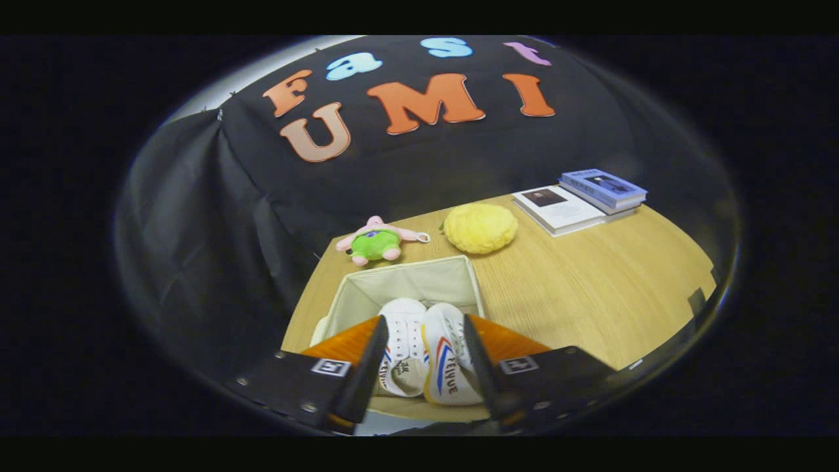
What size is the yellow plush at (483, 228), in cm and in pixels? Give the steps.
Physical size ≈ 17.0 cm
Edge pixels: (442, 228), (517, 228)
Size in pixels = 517 − 442 = 75 px
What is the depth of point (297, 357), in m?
0.07
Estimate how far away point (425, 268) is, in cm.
28.6
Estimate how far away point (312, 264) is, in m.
1.05
